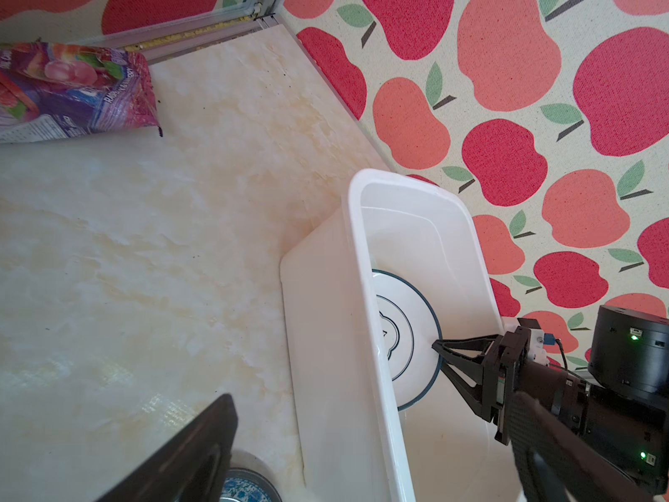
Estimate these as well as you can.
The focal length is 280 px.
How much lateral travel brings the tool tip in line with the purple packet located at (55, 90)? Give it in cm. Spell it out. Twenty-four centimetres left.
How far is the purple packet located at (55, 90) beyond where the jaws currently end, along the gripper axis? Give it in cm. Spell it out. Eighteen centimetres.
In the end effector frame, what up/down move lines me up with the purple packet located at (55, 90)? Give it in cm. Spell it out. Nine centimetres up.
